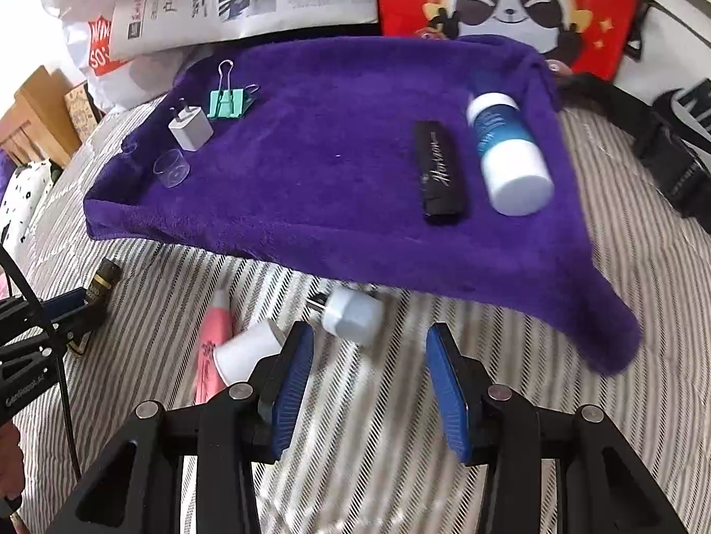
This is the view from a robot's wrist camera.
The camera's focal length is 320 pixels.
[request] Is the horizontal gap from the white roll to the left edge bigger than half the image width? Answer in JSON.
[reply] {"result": "no"}
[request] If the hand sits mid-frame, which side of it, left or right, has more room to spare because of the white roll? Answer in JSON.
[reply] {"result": "right"}
